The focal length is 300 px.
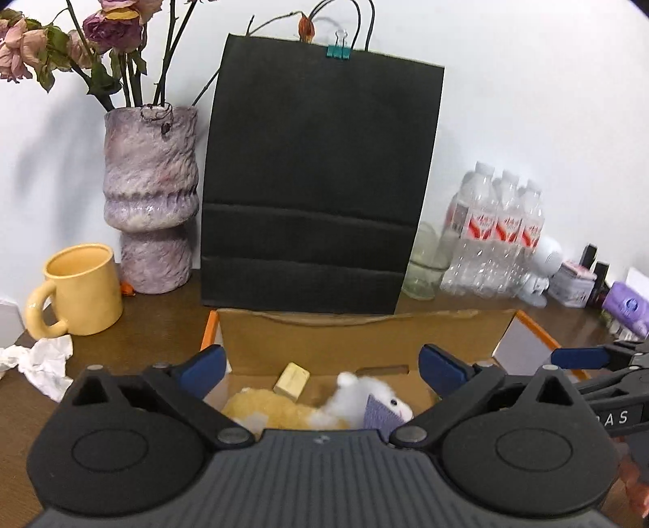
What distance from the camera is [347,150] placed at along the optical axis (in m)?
0.314

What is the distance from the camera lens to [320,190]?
32.9cm

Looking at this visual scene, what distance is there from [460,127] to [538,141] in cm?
18.7

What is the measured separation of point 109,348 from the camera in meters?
0.257

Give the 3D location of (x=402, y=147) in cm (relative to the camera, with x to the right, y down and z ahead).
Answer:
(9.0, -14.1, 31.3)

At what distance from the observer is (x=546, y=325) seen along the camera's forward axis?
0.423 m

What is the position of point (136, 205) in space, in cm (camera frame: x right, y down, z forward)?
(-21.4, -7.7, 29.6)

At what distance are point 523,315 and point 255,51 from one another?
42.1 cm

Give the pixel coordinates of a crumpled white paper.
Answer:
(41, 362)

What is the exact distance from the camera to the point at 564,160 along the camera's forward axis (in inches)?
17.62

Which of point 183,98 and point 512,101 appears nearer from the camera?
point 183,98

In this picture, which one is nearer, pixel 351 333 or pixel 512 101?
pixel 351 333

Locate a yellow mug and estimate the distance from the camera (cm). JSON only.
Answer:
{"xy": [81, 288], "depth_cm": 24.3}

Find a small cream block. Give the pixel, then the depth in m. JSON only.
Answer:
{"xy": [291, 380], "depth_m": 0.255}

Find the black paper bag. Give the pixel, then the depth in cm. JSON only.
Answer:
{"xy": [321, 179], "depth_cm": 32.5}

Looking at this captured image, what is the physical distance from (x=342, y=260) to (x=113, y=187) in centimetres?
29.3

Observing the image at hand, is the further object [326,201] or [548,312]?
[548,312]

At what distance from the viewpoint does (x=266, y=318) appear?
245 mm

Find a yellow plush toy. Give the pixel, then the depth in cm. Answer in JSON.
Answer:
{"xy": [264, 406], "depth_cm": 17.5}

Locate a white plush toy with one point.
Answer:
(365,394)

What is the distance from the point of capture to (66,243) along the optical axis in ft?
1.363

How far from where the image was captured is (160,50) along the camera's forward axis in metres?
0.311

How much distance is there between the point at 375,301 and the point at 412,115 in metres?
0.235
